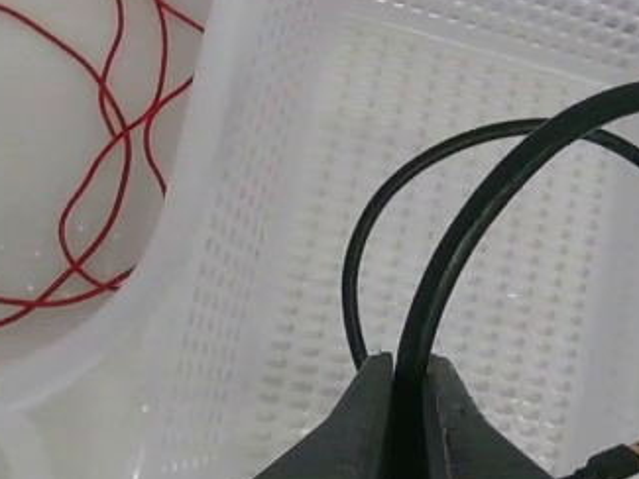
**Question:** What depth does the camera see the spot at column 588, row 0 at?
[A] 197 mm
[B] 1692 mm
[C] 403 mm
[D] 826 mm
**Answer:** [C] 403 mm

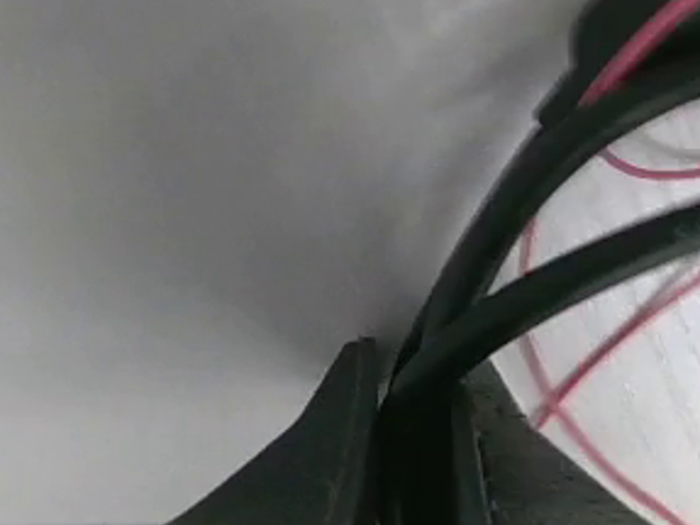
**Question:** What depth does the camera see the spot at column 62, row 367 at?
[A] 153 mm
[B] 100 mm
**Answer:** [A] 153 mm

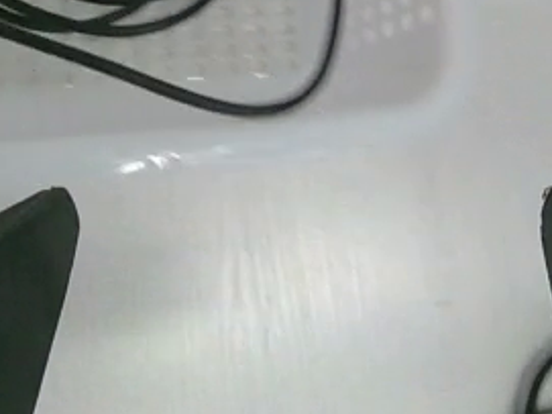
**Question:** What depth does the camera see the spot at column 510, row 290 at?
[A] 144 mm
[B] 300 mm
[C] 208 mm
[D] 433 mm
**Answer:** [D] 433 mm

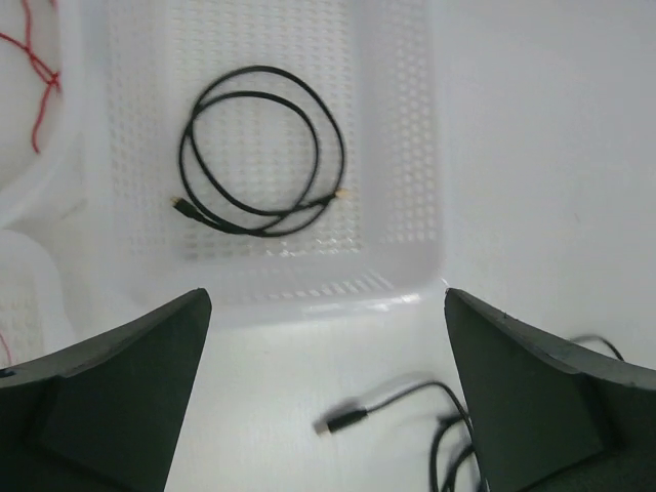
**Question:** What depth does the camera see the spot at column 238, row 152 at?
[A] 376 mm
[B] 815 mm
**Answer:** [A] 376 mm

